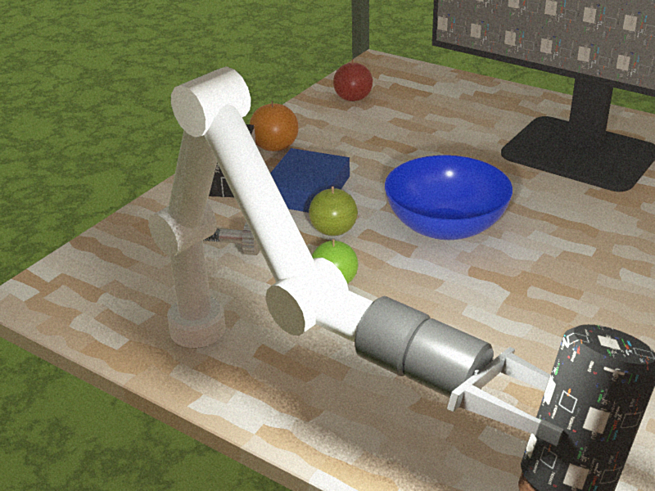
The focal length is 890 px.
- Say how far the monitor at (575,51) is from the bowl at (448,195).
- About 0.30 meters
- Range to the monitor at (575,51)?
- About 1.37 meters
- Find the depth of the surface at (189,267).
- About 1.03 meters
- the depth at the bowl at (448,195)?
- About 1.34 meters
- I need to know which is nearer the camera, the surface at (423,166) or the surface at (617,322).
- The surface at (617,322)
